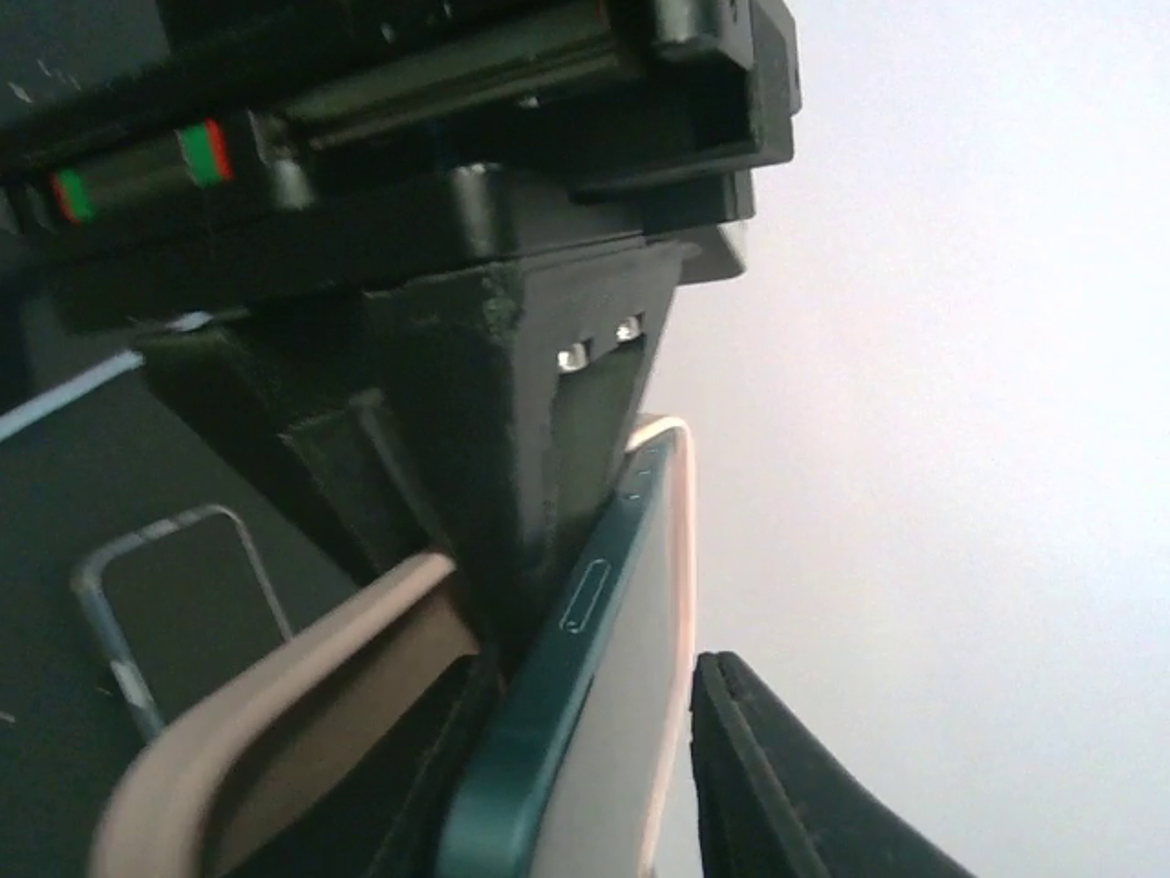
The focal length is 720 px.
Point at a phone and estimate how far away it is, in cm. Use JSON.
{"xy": [180, 604], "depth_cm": 31.1}
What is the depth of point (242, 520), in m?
0.348
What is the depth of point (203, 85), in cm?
7.1
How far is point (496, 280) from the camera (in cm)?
6.7
